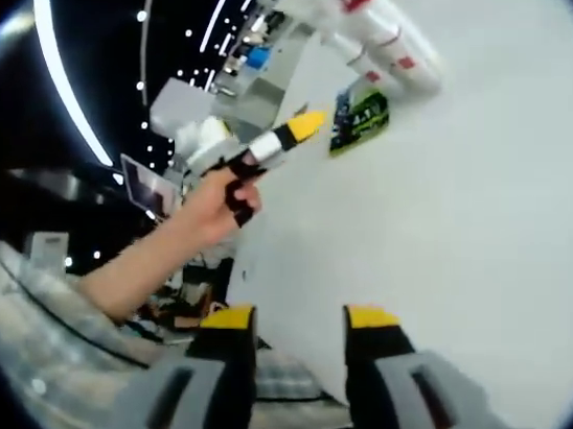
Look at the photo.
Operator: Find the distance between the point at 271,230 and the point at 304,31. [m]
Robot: 2.760m
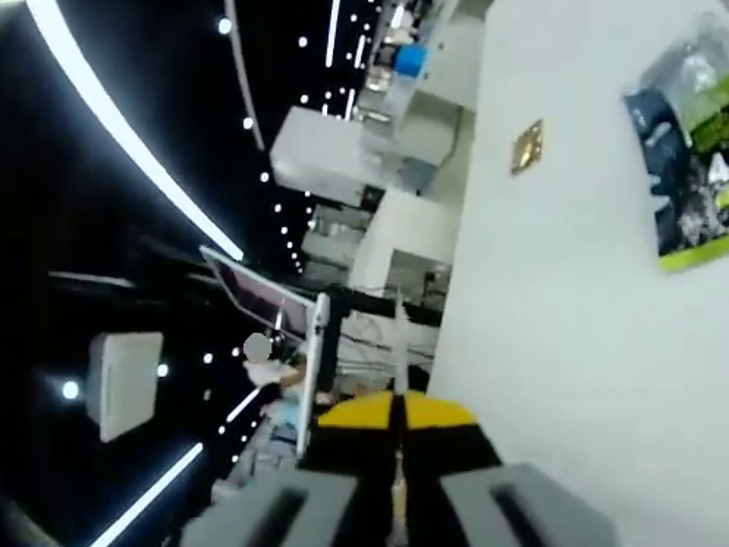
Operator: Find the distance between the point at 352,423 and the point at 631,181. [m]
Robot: 0.223m
